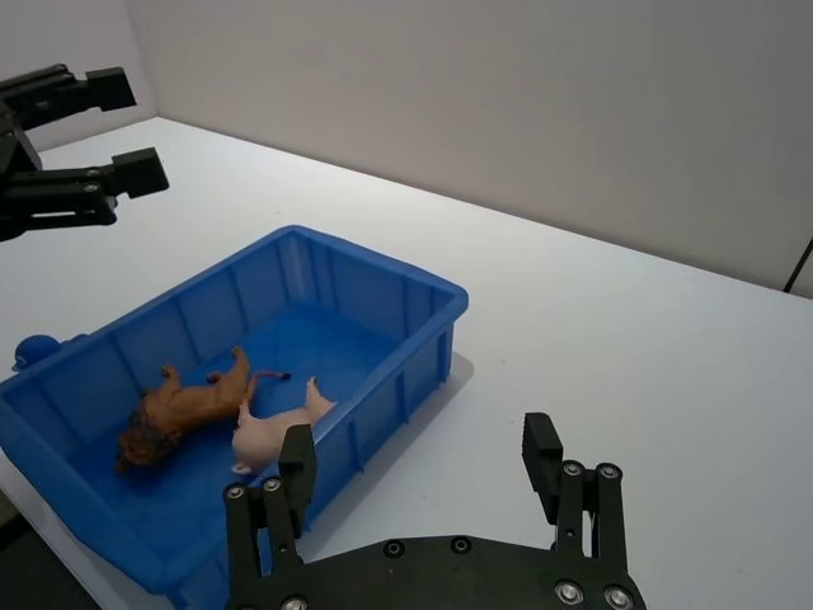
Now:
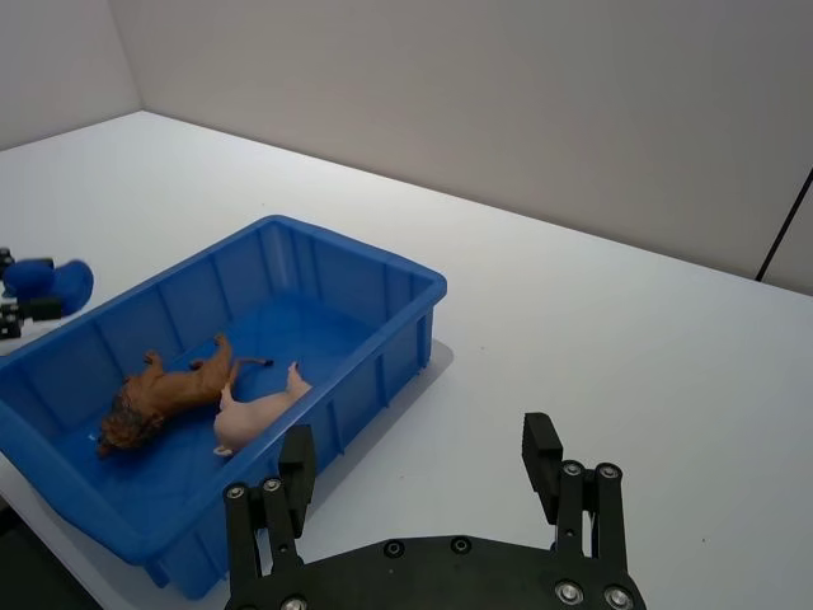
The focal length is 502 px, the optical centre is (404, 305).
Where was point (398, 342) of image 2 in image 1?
[419, 358]
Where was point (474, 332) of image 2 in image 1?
[494, 345]
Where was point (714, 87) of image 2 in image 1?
[743, 94]
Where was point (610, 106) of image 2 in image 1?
[633, 113]
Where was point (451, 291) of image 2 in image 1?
[473, 306]
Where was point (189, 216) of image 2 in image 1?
[205, 225]
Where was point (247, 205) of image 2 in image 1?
[262, 213]
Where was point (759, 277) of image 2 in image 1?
[787, 288]
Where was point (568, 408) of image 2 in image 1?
[593, 426]
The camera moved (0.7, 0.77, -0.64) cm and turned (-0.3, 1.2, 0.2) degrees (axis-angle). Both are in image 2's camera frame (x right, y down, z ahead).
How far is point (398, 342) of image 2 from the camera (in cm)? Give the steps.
In image 1: (419, 358)
Lens distortion: small
With the camera's turn undone = (419, 358) rotated by (0.3, -1.2, -0.2) degrees = (409, 355)
Shift in y = 355 - 342 = 13 px
Pixels from centre = 355 - 305 = 50 px
Depth = (focal length * move down - pixels from centre * move ahead) / shift = (502 * 0.77 - 50 * (-0.64)) / 13 = (386.54 - (-32)) / 13 = 418.54 / 13 = 32.2 cm
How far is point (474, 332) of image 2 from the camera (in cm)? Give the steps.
In image 1: (494, 345)
Lens distortion: small
With the camera's turn undone = (494, 345) rotated by (0.3, -1.2, -0.2) degrees = (483, 342)
Shift in y = 342 - 332 = 10 px
Pixels from centre = 342 - 305 = 37 px
Depth = (focal length * move down - pixels from centre * move ahead) / shift = (502 * 0.77 - 37 * (-0.64)) / 10 = (386.54 - (-23.68)) / 10 = 410.22 / 10 = 41.0 cm
